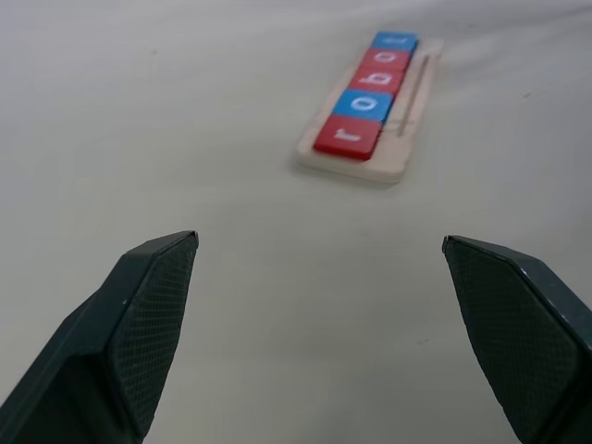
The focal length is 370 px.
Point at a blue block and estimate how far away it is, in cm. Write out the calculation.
Location: (356, 104)
Edge pixels: (337, 101), (389, 108)
Size in pixels = √((389 − 337)² + (108 − 101)²) = 52 px
Physical size ≈ 3.0 cm
Distance = focal length × physical size ÷ size in pixels = 370 × 3.0 ÷ 52 = 21.3 cm
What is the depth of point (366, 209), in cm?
17.1
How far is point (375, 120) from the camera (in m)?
0.196
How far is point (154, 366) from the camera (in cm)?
7.0
